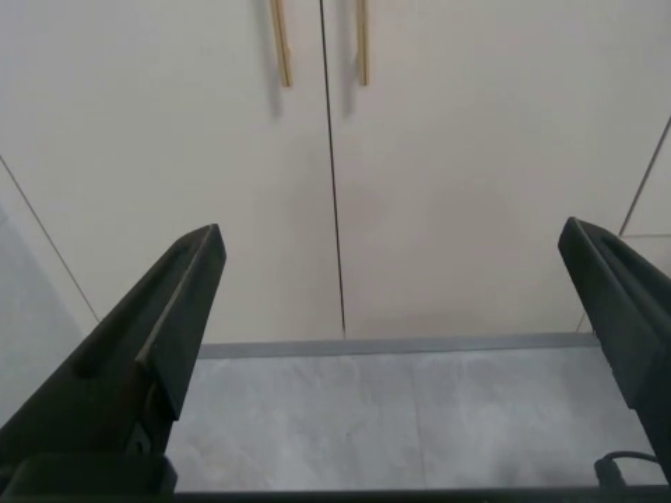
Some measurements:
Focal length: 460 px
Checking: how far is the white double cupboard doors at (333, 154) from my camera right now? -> Looks like 55 centimetres.
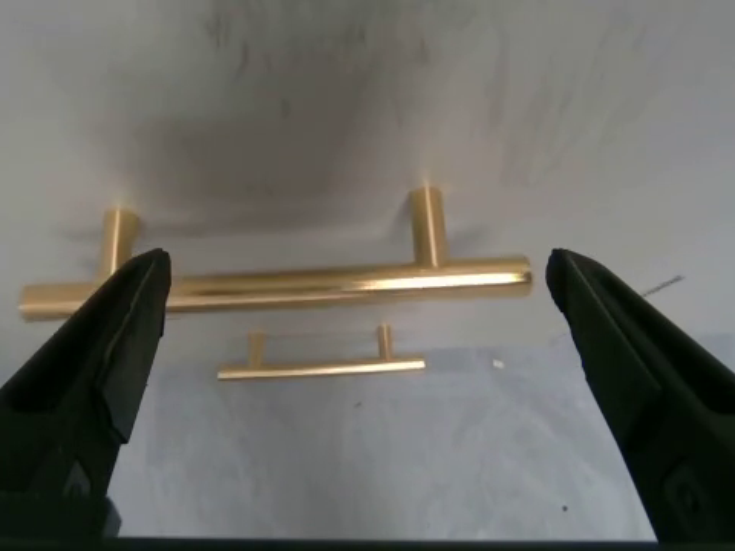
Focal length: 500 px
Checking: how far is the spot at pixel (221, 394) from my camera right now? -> Looks like 54 centimetres.
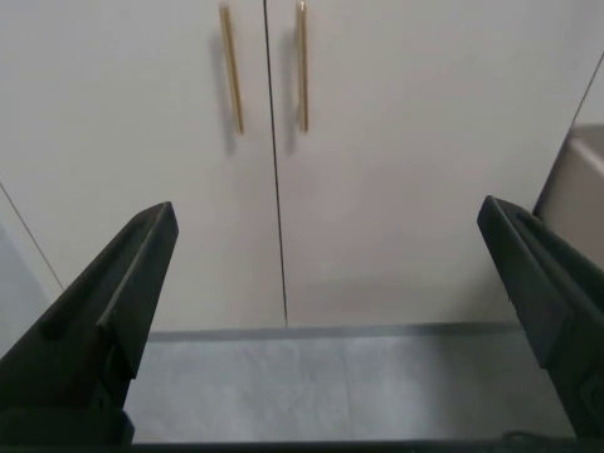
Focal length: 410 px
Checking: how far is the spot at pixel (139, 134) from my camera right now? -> Looks like 53 centimetres.
